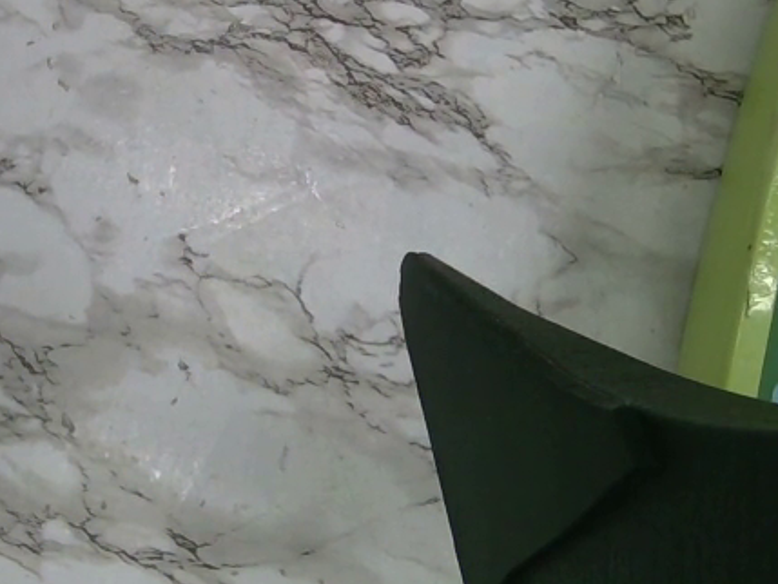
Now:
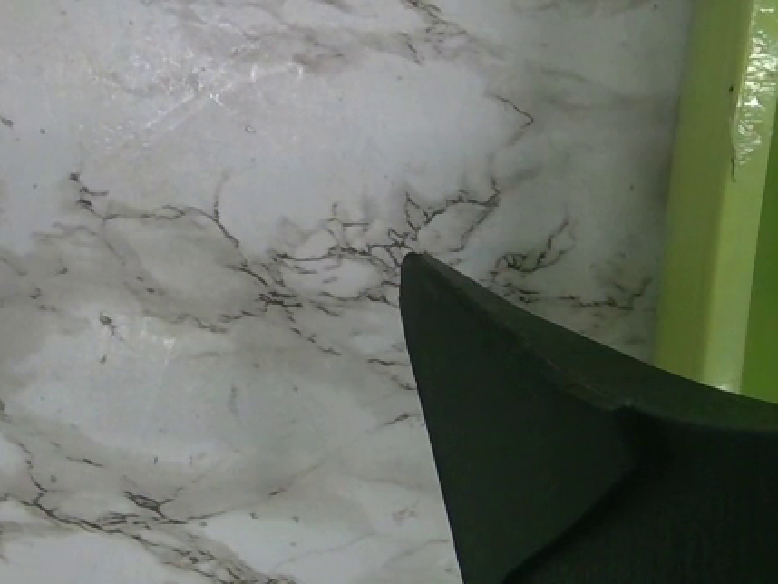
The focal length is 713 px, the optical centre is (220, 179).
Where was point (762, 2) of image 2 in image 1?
[777, 187]
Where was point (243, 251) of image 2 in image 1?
[316, 326]
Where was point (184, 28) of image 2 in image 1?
[299, 132]
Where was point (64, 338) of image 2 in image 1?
[142, 375]
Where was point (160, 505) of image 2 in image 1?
[198, 547]
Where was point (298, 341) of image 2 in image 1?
[350, 415]
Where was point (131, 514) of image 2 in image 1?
[169, 552]
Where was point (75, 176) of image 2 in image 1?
[182, 236]
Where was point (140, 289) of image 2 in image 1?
[220, 343]
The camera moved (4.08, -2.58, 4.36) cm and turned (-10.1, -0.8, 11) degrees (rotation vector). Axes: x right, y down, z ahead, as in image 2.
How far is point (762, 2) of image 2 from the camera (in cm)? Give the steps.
Match in image 1: (777, 187)
Lens distortion: too large to triangulate
Estimated depth ≈ 15.2 cm
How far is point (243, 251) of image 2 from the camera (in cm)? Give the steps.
Match in image 1: (316, 326)
Lens distortion: small
Without the rotation = (316, 326) rotated by (10.1, 0.8, -11) degrees = (338, 178)
Parallax in x = 338 - 243 = 95 px
Pixels from centre = 338 - 220 = 118 px
Depth = (focal length * move right - pixels from centre * move ahead) / parallax = (713 * 4.08 - 118 * 4.36) / 95 = (2909.04 - 514.48) / 95 = 2394.56 / 95 = 25.2 cm
